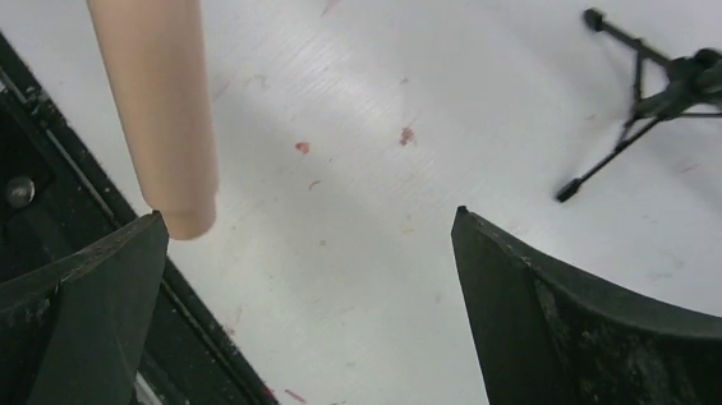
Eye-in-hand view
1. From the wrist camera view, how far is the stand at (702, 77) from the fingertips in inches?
11.6 inches
